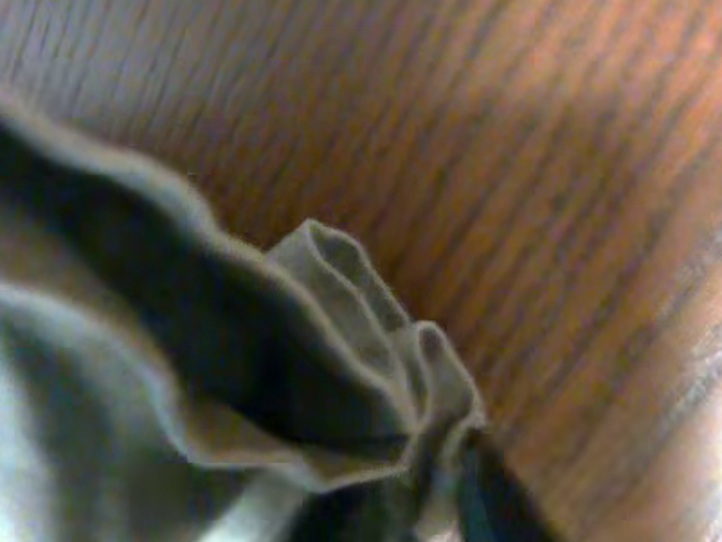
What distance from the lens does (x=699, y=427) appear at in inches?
3.18

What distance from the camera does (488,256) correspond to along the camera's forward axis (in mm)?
90

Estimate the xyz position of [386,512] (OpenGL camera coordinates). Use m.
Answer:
(0.003, -0.029, -0.069)

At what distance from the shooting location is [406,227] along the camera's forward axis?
0.095 meters

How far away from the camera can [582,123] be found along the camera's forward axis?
0.267 feet

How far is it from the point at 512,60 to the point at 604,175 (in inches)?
0.85

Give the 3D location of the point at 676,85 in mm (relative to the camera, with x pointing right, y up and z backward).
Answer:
(43, 25, -76)

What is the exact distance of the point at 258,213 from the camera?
10.5 centimetres

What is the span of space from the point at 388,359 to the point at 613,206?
0.134 feet

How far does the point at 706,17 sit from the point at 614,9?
12 mm

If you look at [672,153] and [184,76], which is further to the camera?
[184,76]

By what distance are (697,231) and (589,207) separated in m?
0.015

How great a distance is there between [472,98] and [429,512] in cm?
5.8

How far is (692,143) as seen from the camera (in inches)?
2.99

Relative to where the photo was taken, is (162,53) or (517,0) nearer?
(517,0)

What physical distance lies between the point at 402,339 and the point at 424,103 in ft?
0.122

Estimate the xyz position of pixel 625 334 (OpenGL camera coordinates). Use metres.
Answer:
(0.039, -0.009, -0.083)

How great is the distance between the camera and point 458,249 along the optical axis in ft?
0.301

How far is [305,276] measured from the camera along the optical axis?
0.316 ft

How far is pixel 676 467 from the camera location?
0.271 feet

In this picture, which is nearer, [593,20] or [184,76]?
[593,20]
